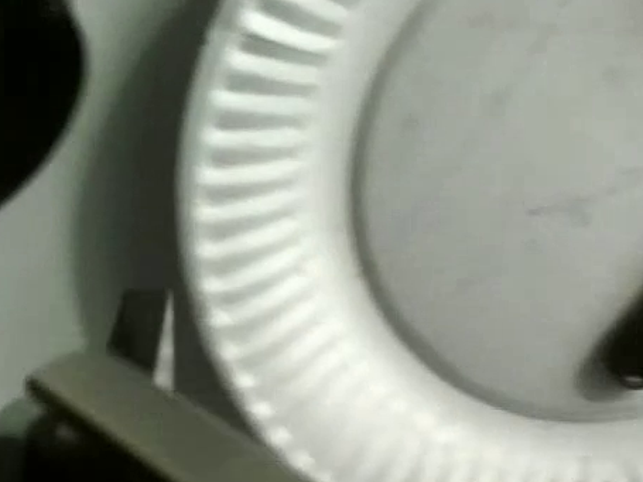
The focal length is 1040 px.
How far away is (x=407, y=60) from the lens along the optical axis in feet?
0.79

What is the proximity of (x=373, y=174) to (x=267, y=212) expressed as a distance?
0.03 metres

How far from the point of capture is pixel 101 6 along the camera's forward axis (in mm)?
230

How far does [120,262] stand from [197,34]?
0.196 ft

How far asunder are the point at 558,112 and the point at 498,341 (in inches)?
2.42

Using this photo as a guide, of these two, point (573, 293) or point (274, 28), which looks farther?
point (573, 293)

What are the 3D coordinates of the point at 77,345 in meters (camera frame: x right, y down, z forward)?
(-0.062, 0.026, 0.260)

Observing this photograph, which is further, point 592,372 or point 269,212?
point 592,372

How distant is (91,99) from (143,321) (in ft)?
0.36

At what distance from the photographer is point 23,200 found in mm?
245

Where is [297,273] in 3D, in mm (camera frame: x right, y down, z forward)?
(-6, 8, 254)

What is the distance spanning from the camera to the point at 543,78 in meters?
0.25

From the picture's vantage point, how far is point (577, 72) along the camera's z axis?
9.79 inches

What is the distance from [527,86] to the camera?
249 millimetres

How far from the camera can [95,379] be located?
0.385 ft

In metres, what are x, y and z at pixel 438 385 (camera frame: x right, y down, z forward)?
(0.030, 0.038, 0.277)

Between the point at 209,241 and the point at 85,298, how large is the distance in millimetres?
40

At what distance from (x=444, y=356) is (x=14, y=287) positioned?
11.0 cm

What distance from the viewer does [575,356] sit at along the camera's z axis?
278mm

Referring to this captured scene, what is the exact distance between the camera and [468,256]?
263 millimetres
